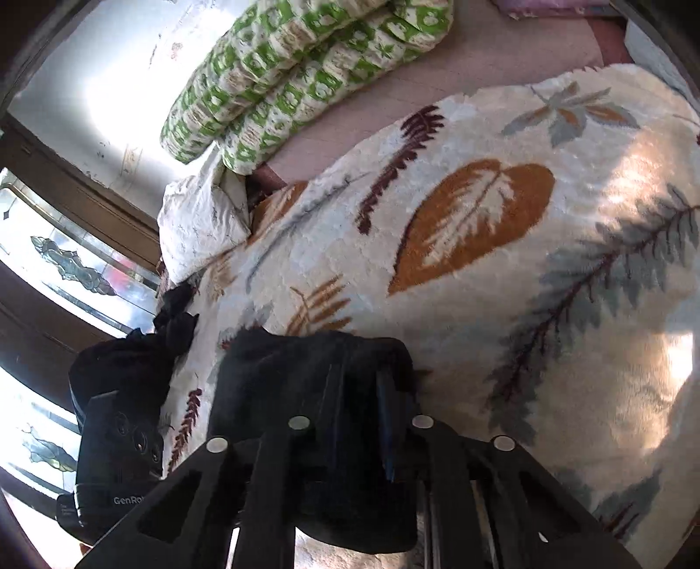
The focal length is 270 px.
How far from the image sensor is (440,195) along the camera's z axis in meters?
0.23

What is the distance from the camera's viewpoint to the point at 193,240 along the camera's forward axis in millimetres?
524

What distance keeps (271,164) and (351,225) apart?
29.9cm

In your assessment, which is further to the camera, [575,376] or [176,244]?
[176,244]

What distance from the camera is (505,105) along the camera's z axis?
0.22 m

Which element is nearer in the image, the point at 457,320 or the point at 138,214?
the point at 457,320

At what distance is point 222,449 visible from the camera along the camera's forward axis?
65 millimetres

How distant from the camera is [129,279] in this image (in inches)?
36.39

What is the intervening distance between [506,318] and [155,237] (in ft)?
4.70

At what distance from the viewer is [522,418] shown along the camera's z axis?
0.12 meters

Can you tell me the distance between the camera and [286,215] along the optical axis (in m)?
0.45

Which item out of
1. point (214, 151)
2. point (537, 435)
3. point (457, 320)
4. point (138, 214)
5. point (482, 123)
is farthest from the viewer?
point (138, 214)

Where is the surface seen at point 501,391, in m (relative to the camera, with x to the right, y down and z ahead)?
(0.083, 0.052, 0.132)

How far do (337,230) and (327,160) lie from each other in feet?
0.70

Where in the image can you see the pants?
(315, 385)

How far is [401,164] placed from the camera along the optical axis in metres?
0.29

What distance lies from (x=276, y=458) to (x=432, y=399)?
11.9cm

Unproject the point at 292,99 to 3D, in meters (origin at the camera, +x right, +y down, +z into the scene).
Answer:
(-0.090, -0.281, 0.289)
